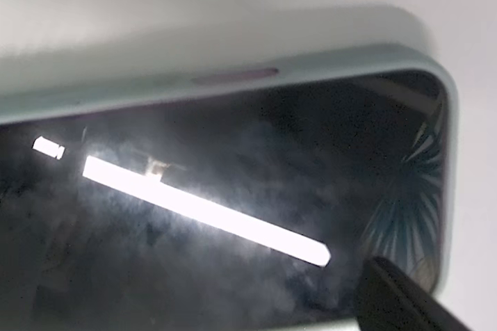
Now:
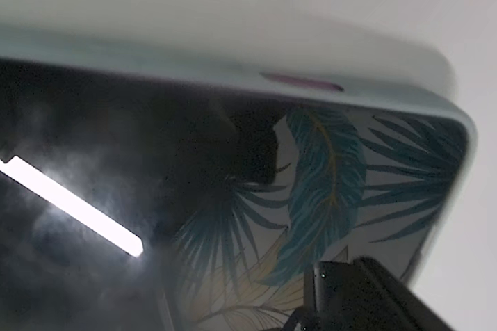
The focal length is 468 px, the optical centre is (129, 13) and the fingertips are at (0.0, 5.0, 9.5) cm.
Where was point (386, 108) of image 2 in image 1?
[328, 78]
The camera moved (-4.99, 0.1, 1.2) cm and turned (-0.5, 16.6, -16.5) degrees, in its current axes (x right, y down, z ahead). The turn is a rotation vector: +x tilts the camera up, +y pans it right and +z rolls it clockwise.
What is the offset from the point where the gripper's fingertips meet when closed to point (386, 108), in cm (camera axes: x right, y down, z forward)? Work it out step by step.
Match in image 1: (328, 78)
Lens distortion: small
Corrected for the turn = (328, 78) rotated by (0.5, -16.6, 16.5) degrees = (160, 101)
Shift in x = 160 − 386 = -226 px
Pixels from centre = 160 − 129 = 31 px
Depth = (focal length × move right − pixels from centre × move ahead) ÷ shift = (468 × (-4.99) − 31 × 1.2) ÷ (-226) = (-2335.32 − 37.2) ÷ (-226) = -2372.52 ÷ (-226) = 10.5 cm
Right of the camera = (x − centre x) × depth ÷ focal length = (386 − 129) × 10.5 ÷ 468 = 5.8 cm
Down from the camera = (y − centre y) × depth ÷ focal length = (108 − 13) × 10.5 ÷ 468 = 2.1 cm
Offset = (right, down, depth) − fingertips = (5.8, 2.1, 10.5) − (0.0, 5.0, 9.5) = (5.8, -2.9, 1.0) cm
Between the fingers? no
